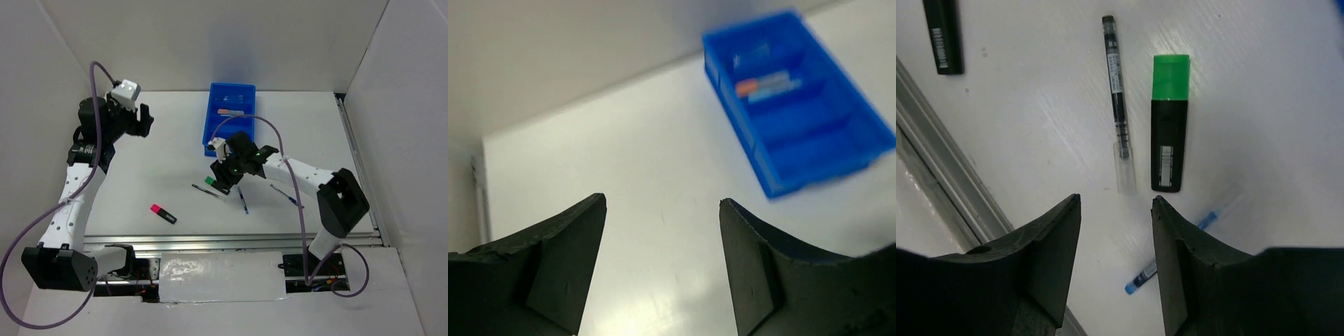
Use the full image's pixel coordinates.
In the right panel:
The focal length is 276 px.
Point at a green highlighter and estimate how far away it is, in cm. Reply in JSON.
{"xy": [1169, 133], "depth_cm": 20.8}
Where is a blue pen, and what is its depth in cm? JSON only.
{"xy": [1148, 271], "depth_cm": 24.7}
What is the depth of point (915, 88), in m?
0.273
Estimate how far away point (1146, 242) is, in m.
0.246
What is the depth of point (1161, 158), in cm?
21.5
